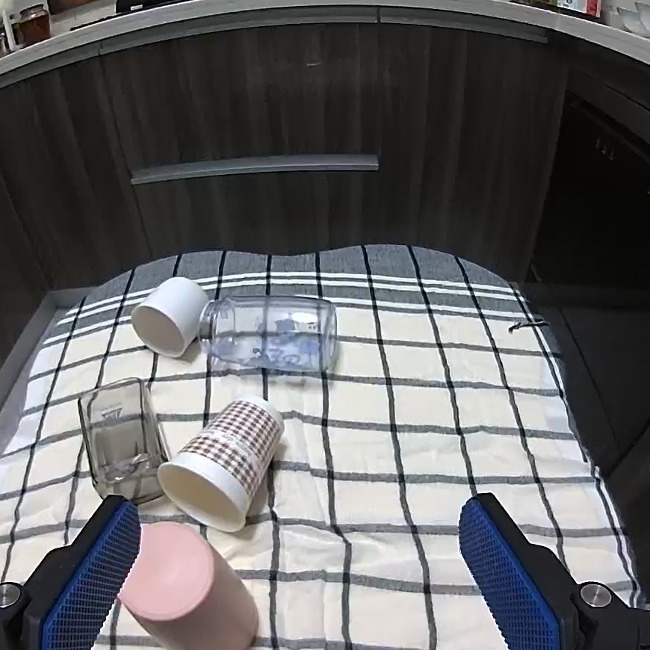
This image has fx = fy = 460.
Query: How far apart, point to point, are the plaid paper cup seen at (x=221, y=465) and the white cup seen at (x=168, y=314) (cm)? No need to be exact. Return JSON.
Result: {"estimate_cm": 18}
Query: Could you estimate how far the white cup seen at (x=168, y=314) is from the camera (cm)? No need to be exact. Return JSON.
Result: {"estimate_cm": 43}
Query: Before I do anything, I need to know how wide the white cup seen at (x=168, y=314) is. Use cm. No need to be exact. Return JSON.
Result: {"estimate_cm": 8}
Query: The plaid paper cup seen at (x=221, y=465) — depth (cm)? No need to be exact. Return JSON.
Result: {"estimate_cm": 31}
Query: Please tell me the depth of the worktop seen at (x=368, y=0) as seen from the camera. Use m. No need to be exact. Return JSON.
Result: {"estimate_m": 0.65}
